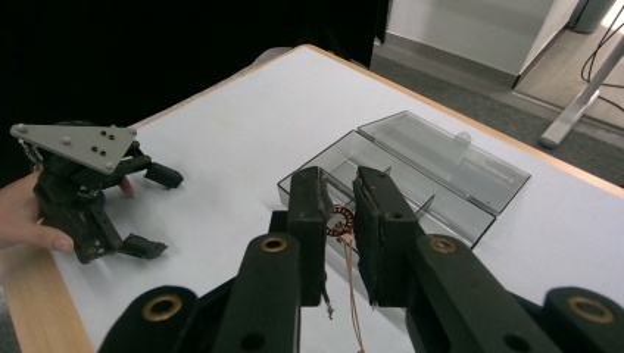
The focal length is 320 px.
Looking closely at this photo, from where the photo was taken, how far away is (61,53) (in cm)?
91.4

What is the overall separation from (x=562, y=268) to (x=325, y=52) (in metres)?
0.517

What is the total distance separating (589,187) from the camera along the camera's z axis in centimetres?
37.6

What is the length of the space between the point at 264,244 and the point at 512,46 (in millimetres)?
1826

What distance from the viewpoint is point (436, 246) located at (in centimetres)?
7.0

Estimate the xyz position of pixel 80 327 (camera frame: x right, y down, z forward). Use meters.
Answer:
(-0.223, 0.146, 0.306)

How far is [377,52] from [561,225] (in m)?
1.754

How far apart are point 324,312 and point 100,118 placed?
113.9 cm

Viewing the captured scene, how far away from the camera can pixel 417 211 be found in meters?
0.339

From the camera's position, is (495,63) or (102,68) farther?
(495,63)

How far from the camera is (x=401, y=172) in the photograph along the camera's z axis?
0.368 meters

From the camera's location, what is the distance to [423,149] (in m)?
0.420

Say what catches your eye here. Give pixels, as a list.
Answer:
- clear box (471,183)
- small coil (342,224)

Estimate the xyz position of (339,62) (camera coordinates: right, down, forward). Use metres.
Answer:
(0.051, -0.209, 0.586)

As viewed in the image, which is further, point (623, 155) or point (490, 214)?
point (623, 155)

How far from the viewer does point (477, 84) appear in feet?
5.407

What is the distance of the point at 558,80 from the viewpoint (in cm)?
162.7

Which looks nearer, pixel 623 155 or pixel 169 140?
pixel 169 140
